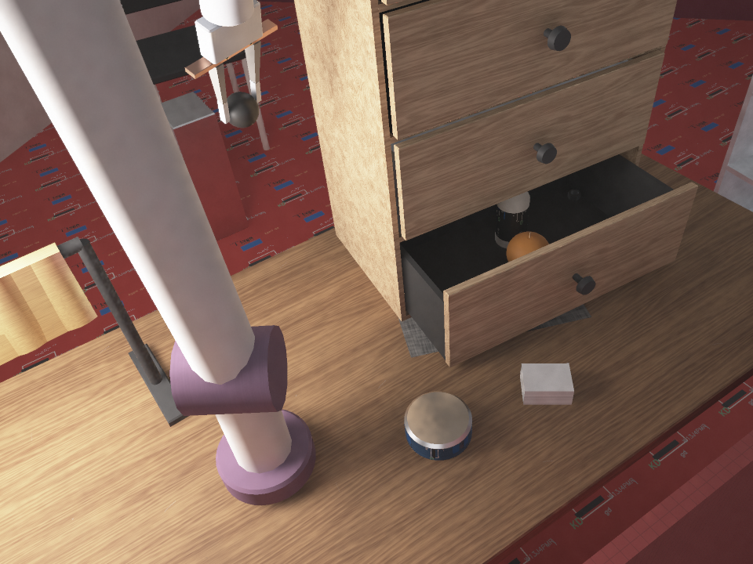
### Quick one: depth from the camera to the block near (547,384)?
0.821 metres, roughly.

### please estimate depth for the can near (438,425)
Approximately 0.784 metres.

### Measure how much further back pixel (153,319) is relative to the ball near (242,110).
It's 0.259 metres farther away.

